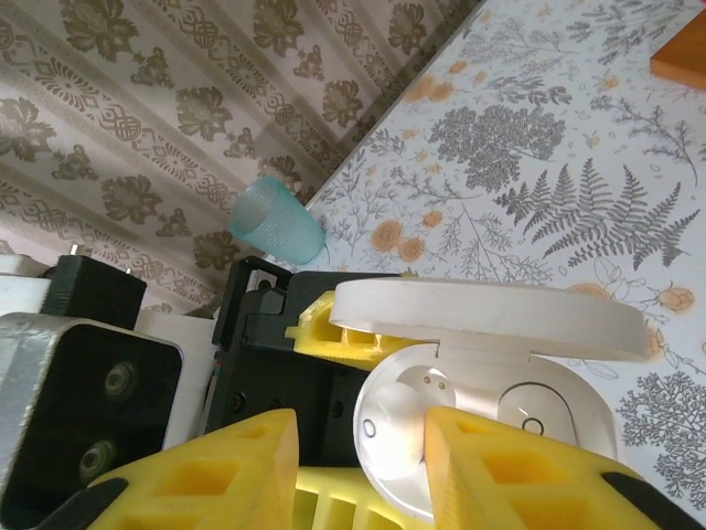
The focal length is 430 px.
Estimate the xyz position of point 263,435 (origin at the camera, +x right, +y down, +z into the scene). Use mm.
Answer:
(-17, 31, 78)

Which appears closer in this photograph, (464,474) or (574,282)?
(464,474)

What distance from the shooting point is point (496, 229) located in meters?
0.40

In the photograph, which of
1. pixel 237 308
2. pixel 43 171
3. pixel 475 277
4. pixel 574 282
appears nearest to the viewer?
pixel 237 308

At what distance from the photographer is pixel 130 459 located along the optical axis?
103 millimetres

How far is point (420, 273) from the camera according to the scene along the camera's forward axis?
428mm

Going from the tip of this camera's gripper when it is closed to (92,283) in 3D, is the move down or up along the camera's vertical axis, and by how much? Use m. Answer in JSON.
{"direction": "up", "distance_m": 0.031}

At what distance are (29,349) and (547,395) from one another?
10.9 centimetres

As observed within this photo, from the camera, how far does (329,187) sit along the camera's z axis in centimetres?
57.7

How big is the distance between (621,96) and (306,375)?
0.40 metres

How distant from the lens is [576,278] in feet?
1.11

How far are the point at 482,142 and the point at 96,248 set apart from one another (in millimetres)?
486

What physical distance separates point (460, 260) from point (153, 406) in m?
0.34

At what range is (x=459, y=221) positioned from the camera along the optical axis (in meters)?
0.43

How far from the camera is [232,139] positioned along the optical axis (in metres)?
0.57

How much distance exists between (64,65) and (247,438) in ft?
1.69

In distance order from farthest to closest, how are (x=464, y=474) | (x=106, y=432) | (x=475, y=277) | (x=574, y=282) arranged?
(x=475, y=277)
(x=574, y=282)
(x=106, y=432)
(x=464, y=474)

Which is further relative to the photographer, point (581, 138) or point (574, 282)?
point (581, 138)

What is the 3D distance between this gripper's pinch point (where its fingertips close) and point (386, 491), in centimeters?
2.0

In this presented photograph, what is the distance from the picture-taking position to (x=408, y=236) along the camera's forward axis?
1.506 feet

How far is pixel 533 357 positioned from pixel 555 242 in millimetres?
297

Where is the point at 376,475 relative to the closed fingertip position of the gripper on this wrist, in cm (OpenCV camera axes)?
(0.4, 1.5, 1.0)

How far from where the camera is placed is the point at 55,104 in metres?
0.45

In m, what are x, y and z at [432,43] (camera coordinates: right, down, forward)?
(0.117, -0.335, 0.650)

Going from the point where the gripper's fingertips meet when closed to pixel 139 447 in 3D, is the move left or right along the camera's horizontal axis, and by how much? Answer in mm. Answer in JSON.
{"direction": "left", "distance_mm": 55}

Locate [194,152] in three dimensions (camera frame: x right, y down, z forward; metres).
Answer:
(-0.207, -0.143, 0.549)

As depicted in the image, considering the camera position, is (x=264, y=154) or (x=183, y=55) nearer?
(x=183, y=55)
